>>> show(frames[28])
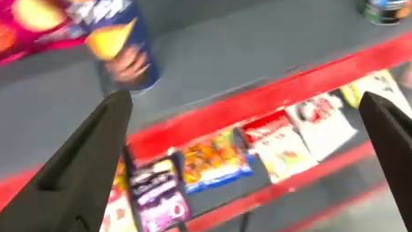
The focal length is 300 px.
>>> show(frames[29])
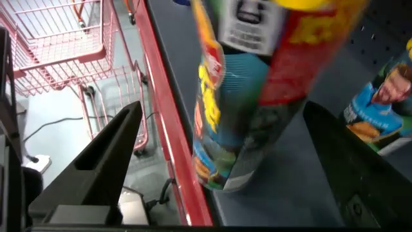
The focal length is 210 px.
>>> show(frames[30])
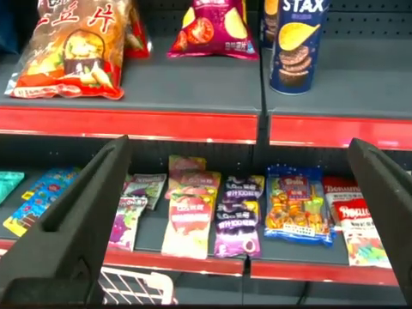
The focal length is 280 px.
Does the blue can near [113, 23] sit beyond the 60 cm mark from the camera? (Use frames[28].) No
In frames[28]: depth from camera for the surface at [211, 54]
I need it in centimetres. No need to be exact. Looks like 40 cm.
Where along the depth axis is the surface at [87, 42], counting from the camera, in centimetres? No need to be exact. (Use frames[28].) Approximately 44 cm.
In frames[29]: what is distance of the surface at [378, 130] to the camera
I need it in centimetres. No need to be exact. It's roughly 20 cm from the lens.
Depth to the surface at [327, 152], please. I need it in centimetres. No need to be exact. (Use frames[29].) 10 cm, roughly.
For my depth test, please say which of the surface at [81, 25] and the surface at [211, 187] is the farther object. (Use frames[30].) Farther: the surface at [211, 187]
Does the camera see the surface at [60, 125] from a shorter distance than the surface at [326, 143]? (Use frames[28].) Yes
